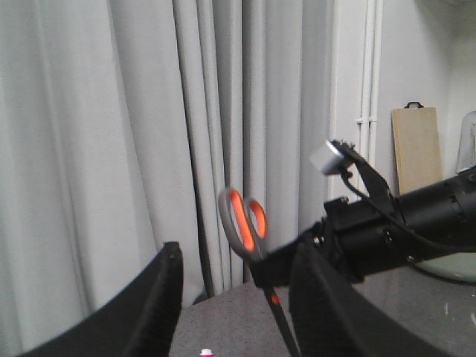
Input: How far should you strafe to line up with the scissors at pixel (239, 220)? Tell me briefly.
Output: Should be 5 mm right.
Input: Along the line the hand is pointing, how far ahead of the fingertips does the scissors at pixel (239, 220) lie? Tell me briefly.
Output: About 207 mm along the axis.
